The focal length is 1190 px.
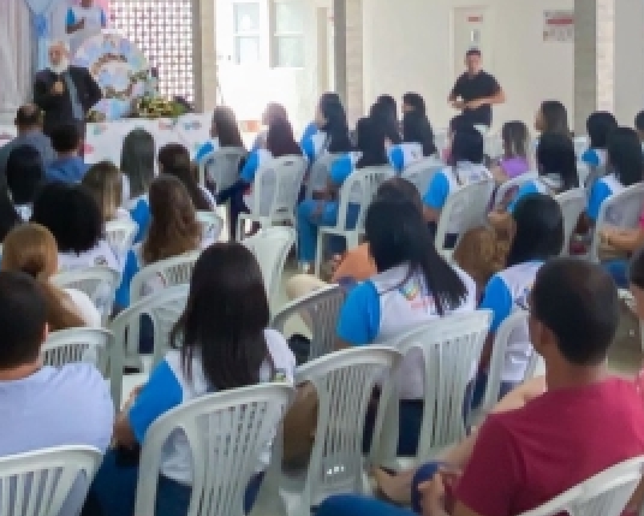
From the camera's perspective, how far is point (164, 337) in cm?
383

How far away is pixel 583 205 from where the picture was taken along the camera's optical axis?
5615mm

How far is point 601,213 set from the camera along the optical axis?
5.34m

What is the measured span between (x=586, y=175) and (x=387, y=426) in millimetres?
3545

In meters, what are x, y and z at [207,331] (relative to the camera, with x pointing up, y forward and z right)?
(-0.16, 2.70, -0.26)

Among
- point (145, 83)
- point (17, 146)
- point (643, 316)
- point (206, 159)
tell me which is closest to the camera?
point (643, 316)

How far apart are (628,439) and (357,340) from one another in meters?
1.13

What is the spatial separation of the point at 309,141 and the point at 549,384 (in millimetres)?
5511

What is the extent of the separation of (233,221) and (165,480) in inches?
203

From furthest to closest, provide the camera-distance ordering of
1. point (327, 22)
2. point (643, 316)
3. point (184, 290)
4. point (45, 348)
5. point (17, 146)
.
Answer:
point (327, 22)
point (17, 146)
point (184, 290)
point (45, 348)
point (643, 316)

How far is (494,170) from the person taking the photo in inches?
242

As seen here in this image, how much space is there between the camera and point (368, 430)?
3.18m

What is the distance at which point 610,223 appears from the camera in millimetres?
5446

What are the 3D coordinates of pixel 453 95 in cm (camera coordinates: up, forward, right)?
(125, 912, 101)

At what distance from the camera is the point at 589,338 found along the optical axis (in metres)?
2.17

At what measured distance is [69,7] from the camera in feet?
44.7

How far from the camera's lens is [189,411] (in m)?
2.48

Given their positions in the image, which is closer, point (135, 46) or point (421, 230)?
point (421, 230)

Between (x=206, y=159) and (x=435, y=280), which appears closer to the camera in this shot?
(x=435, y=280)

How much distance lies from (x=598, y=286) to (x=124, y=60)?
1129 cm

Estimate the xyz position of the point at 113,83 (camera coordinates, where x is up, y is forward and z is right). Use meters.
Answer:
(1.87, 12.78, -2.24)

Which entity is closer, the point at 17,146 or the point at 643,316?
the point at 643,316

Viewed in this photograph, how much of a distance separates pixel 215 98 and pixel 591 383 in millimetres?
10958
